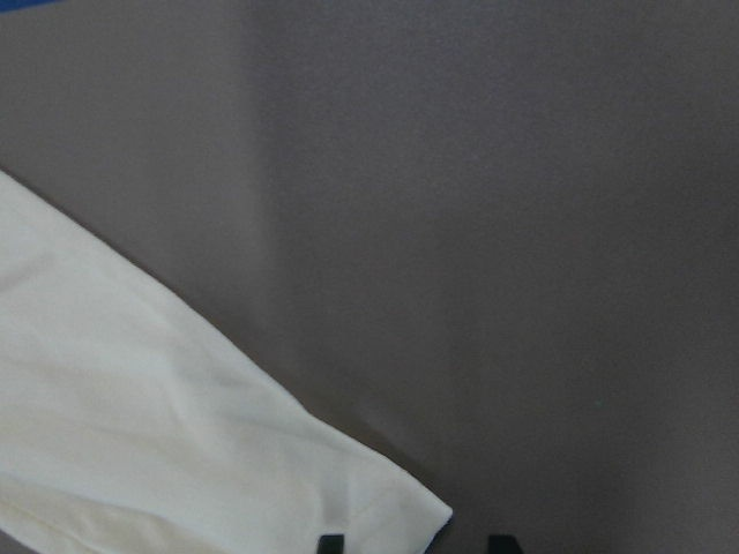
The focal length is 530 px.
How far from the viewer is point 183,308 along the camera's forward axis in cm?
17.2

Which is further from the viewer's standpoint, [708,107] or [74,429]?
[74,429]

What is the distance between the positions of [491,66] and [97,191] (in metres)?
0.131

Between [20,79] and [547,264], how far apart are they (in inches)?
7.10

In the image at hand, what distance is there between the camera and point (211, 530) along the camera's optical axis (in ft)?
0.566

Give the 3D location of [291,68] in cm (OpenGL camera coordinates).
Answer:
(-2.4, 6.4, -16.4)

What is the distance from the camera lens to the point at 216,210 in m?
0.172

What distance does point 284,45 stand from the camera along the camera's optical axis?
0.164 meters

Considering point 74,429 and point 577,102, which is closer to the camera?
point 577,102

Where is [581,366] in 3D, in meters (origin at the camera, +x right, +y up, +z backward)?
(0.064, -0.028, -0.162)

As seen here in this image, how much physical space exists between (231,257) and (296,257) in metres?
0.021

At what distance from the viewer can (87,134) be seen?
17.4 centimetres

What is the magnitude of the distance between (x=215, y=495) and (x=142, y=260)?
80 millimetres

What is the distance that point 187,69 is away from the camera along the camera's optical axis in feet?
0.552

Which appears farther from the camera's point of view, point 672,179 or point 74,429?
point 74,429

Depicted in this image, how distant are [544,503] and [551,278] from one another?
0.071 metres

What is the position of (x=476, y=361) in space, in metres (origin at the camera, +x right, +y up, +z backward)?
(0.033, -0.027, -0.166)

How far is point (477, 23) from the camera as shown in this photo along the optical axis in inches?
6.16

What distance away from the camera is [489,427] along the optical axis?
0.167 m

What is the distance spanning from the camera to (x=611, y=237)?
0.158 meters
